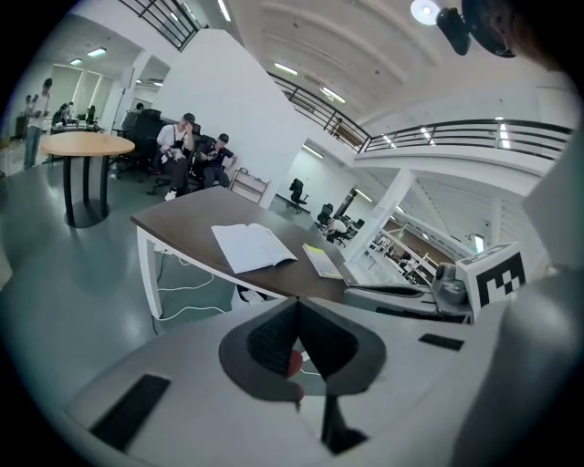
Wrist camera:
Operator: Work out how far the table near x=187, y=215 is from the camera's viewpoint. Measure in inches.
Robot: Roughly 20.4 in from the viewpoint.
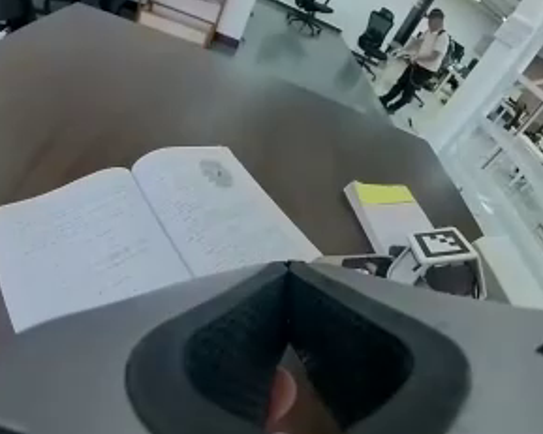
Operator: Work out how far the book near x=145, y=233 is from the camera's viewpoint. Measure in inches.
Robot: Roughly 13.1 in from the viewpoint.
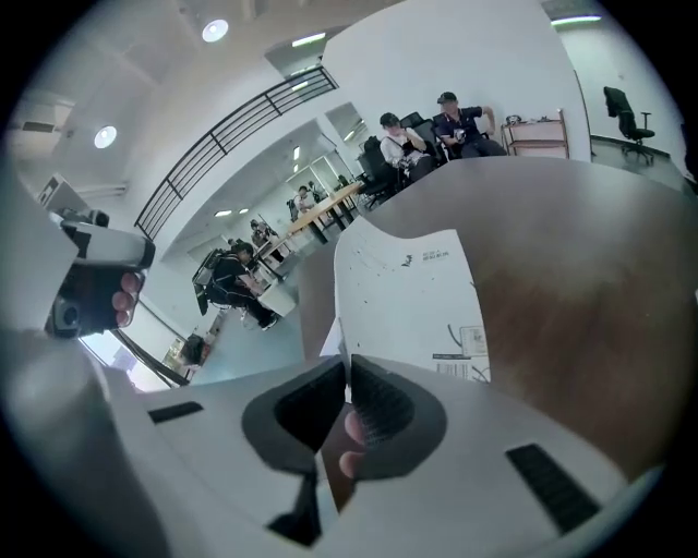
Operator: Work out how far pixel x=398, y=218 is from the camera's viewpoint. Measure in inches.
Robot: Roughly 16.2 in from the viewpoint.
